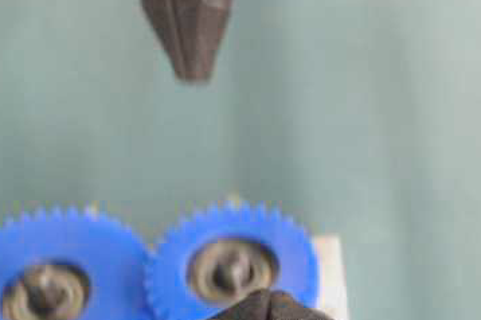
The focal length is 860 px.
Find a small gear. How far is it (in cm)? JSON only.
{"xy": [233, 249], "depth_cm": 29.5}
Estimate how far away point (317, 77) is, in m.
0.459
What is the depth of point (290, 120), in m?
0.441
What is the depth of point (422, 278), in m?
0.380
